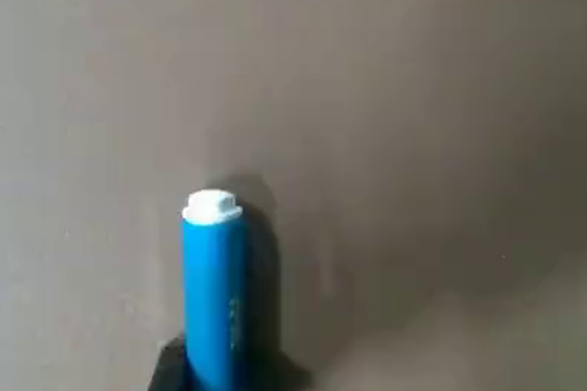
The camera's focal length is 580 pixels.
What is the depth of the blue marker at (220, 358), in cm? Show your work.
True size ≈ 1.2 cm
Edge pixels: (188, 358), (240, 358)
Size in pixels = 240 − 188 = 52 px
Depth = focal length × true size / size in pixels = 580 × 1.2 / 52 = 13.4 cm
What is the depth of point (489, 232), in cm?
15.4
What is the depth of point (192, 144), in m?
0.147
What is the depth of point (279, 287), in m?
0.153
